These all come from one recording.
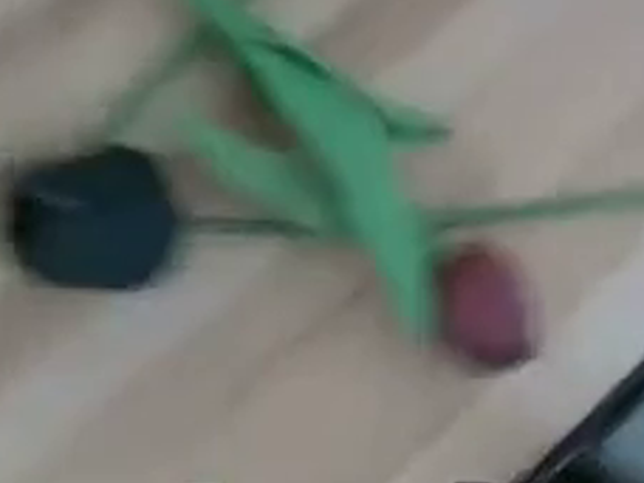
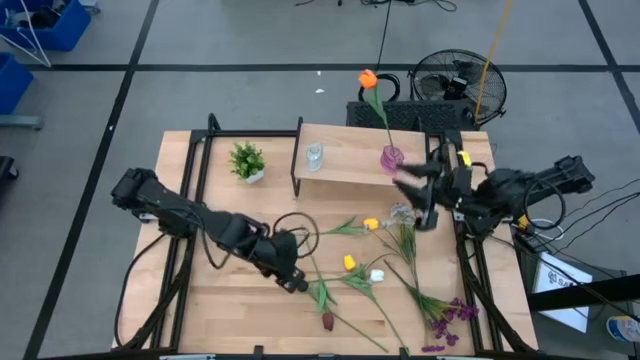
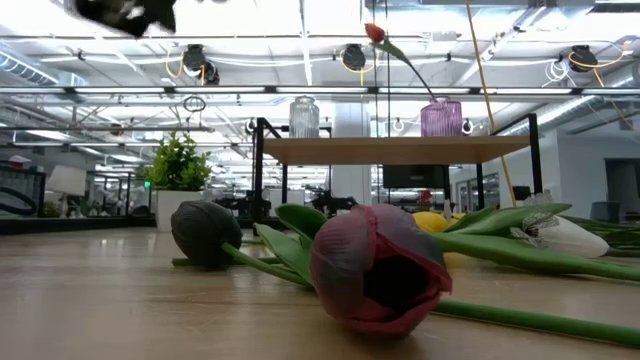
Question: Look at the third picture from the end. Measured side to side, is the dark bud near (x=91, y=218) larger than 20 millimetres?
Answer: yes

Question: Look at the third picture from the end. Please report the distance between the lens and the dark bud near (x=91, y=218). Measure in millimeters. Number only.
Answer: 209

